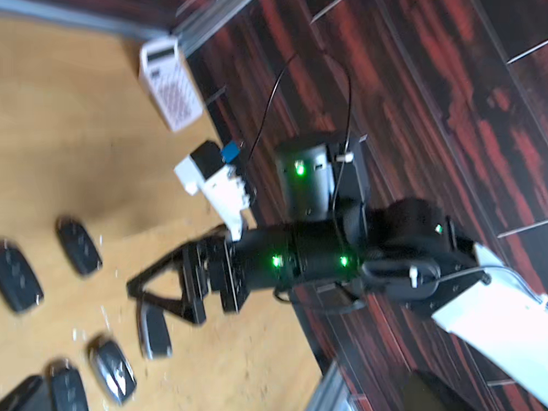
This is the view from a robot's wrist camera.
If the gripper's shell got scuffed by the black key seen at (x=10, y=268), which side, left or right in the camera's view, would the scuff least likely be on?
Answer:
Right.
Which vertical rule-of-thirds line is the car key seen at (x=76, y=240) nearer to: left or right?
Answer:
Left.
